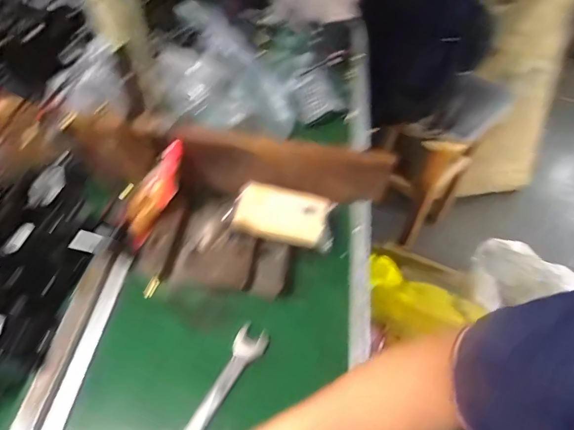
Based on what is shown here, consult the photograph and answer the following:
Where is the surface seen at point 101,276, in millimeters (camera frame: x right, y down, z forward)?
(-196, 65, 413)

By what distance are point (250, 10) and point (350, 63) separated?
0.24m

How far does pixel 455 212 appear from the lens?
1.43 metres

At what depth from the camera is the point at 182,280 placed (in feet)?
1.37

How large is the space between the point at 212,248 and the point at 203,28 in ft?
0.95

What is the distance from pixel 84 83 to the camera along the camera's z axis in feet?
1.38

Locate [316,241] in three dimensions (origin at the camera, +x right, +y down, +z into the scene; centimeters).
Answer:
(3.3, 2.9, 42.8)

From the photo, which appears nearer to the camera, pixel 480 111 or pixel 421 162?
pixel 480 111

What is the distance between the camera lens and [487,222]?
4.759 feet

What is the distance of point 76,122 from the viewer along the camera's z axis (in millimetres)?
422

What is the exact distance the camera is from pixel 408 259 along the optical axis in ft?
3.14

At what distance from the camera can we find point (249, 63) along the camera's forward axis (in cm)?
54.2

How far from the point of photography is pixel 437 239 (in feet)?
4.82

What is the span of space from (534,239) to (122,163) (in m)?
1.47

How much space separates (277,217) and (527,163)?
3.943ft

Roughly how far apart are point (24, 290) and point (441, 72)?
2.831 ft

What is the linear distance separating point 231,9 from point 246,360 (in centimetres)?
66.4

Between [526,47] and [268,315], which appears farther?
[526,47]

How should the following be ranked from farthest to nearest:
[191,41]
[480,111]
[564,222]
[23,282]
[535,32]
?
[564,222] > [535,32] > [480,111] > [191,41] > [23,282]

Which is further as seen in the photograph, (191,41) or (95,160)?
(191,41)

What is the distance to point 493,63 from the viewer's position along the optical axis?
106.1 centimetres

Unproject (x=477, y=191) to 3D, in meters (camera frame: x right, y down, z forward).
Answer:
(0.665, -0.084, 1.373)

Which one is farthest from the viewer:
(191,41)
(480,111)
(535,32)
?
(535,32)
